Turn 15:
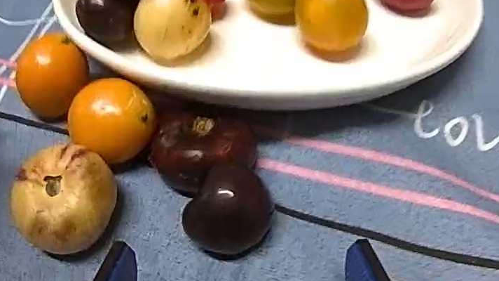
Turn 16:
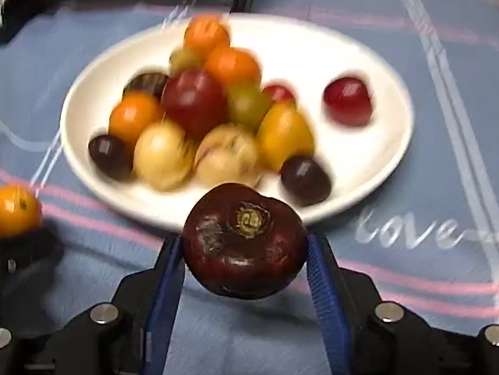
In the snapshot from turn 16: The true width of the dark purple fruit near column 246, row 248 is 4.1 cm.
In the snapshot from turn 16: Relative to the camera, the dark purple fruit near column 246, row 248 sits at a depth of 11.3 cm.
